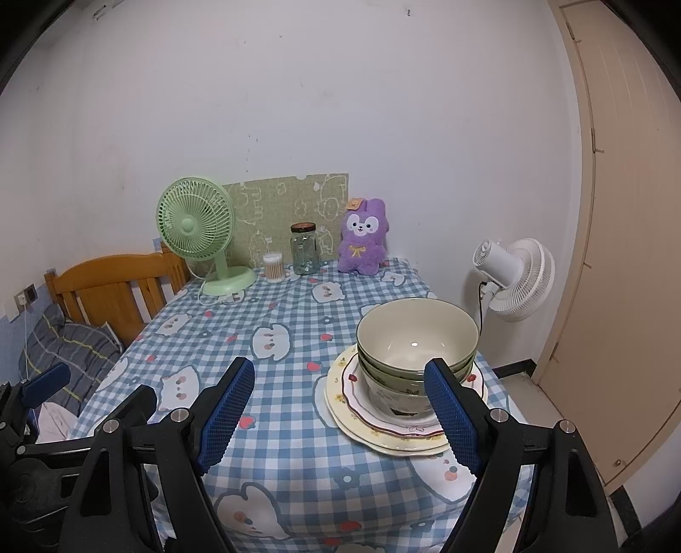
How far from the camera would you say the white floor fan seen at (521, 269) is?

676 mm

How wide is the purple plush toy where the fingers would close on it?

119 mm

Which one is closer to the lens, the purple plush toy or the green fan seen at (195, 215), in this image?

the green fan

